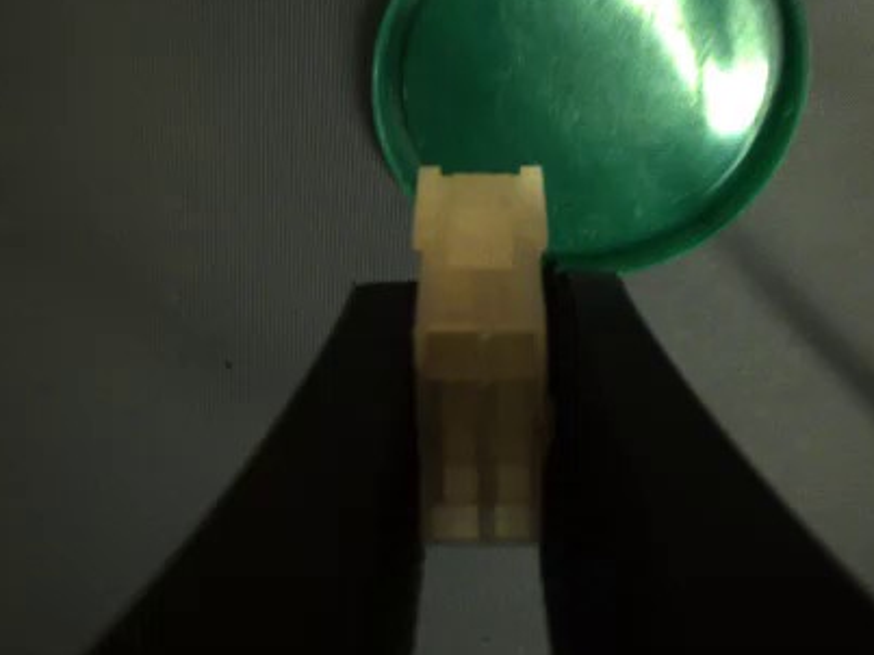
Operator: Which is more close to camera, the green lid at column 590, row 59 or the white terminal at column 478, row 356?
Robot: The white terminal
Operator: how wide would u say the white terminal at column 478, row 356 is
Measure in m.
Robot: 0.010 meters
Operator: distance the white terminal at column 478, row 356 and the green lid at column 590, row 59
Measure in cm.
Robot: 20.5 centimeters
